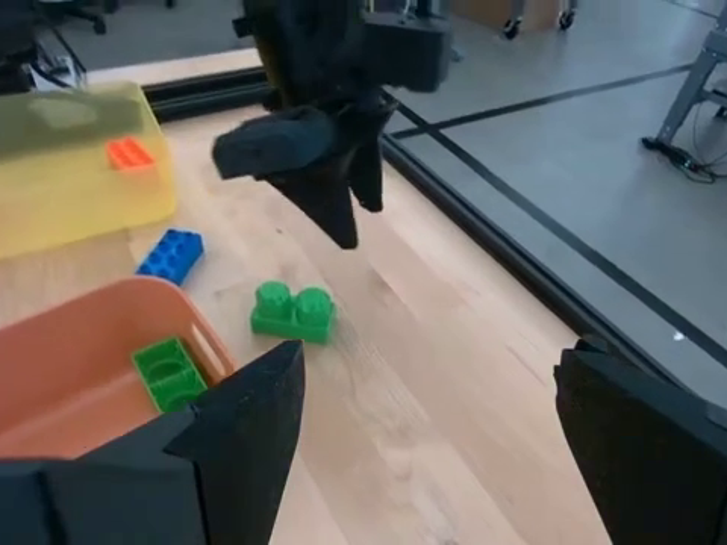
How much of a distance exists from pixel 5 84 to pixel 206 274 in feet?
1.030

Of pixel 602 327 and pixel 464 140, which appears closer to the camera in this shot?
pixel 602 327

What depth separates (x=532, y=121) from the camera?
251.0 cm

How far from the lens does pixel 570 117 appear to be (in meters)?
2.580

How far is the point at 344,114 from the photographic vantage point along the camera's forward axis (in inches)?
11.19

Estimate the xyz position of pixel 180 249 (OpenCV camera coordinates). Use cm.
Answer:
(-15.7, -2.0, 42.8)

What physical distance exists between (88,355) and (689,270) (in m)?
2.003

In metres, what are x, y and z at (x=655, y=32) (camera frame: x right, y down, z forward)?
(2.231, -1.838, 3.659)

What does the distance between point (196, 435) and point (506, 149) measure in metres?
2.414

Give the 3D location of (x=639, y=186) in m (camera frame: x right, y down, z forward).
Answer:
(1.235, -0.382, 2.145)

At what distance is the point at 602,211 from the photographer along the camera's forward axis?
199.6 cm

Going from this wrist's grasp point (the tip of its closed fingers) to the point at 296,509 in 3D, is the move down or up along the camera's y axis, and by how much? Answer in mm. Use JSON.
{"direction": "down", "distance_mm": 127}

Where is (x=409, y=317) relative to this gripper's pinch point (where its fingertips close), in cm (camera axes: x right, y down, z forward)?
(2.6, 1.9, 30.9)

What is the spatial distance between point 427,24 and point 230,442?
25.2 centimetres

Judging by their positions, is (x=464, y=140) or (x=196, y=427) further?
(x=464, y=140)

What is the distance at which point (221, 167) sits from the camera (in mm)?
244

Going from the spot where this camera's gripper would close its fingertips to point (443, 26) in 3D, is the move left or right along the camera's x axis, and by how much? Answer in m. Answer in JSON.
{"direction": "right", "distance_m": 0.029}

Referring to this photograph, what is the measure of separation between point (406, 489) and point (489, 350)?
136 millimetres

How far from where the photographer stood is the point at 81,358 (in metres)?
0.318

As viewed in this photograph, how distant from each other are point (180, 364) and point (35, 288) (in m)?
0.182

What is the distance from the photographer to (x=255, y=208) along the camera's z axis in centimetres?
50.9

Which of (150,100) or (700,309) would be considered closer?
(150,100)

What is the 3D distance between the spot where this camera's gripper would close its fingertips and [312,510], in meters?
0.236

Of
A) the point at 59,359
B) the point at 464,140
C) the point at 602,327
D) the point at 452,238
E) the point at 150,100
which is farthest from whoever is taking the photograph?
the point at 464,140

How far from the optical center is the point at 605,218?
195.5 cm

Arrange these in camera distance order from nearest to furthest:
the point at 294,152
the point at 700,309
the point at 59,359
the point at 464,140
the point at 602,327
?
1. the point at 294,152
2. the point at 59,359
3. the point at 602,327
4. the point at 700,309
5. the point at 464,140

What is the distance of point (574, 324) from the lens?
415 millimetres
